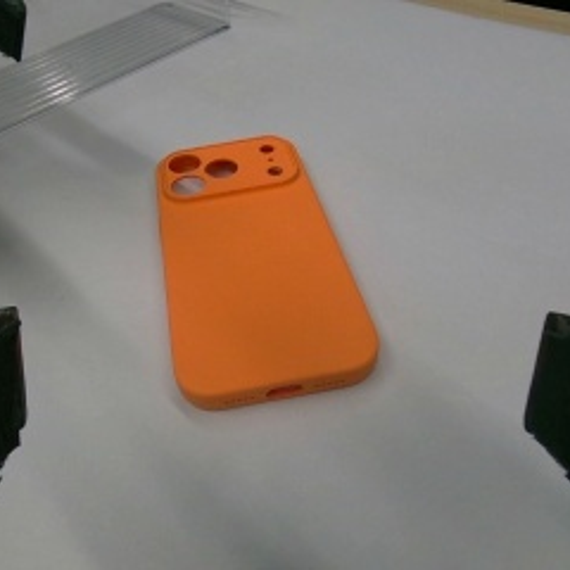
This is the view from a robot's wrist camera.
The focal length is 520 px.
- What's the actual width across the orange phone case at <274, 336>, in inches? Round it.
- 3 in
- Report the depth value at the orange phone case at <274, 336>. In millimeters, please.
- 190 mm
